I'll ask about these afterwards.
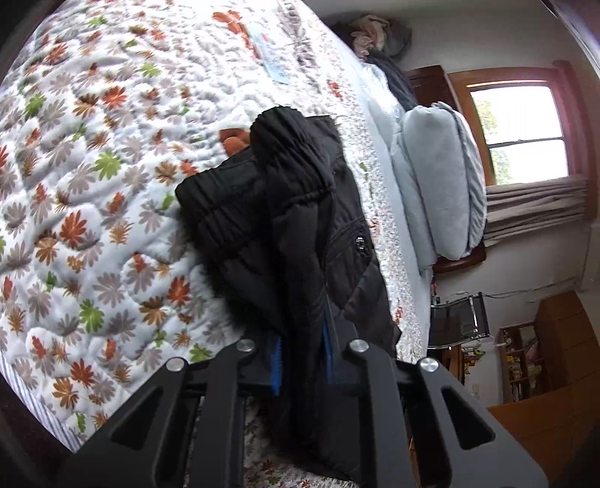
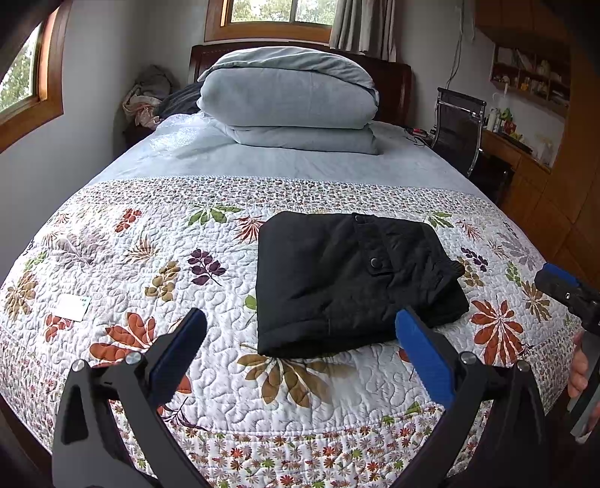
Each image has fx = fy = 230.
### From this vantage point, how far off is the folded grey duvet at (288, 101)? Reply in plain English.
The camera is separated from the folded grey duvet at (288, 101) by 75.8 cm.

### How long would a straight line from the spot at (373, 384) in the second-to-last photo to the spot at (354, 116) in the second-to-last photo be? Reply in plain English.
Going straight from the spot at (373, 384) in the second-to-last photo to the spot at (354, 116) in the second-to-last photo covers 61.6 cm.

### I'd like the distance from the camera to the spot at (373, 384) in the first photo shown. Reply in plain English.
The distance between the lens and the spot at (373, 384) in the first photo shown is 6.2 cm.

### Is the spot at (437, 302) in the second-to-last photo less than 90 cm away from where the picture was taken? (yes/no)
No.

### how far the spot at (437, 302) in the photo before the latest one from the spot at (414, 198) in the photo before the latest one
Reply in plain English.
In the real scene, the spot at (437, 302) in the photo before the latest one and the spot at (414, 198) in the photo before the latest one are separated by 163.3 cm, point to point.

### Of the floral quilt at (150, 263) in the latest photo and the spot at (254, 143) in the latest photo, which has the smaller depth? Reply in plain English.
Between the floral quilt at (150, 263) in the latest photo and the spot at (254, 143) in the latest photo, the lens is nearest to the floral quilt at (150, 263) in the latest photo.

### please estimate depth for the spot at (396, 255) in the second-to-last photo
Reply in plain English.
Seen from the camera, the spot at (396, 255) in the second-to-last photo lies at a depth of 72.8 cm.

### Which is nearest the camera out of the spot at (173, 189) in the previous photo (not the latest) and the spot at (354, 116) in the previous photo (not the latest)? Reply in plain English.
Between the spot at (173, 189) in the previous photo (not the latest) and the spot at (354, 116) in the previous photo (not the latest), the one more in the foreground is the spot at (173, 189) in the previous photo (not the latest).

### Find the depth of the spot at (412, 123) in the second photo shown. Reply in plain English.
The distance from the camera to the spot at (412, 123) in the second photo shown is 179.0 cm.

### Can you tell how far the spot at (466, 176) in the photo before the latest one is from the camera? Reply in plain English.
The spot at (466, 176) in the photo before the latest one is at a depth of 84.2 cm.

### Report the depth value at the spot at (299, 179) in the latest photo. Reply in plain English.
Along the camera's viewing axis, the spot at (299, 179) in the latest photo is 73.1 cm out.

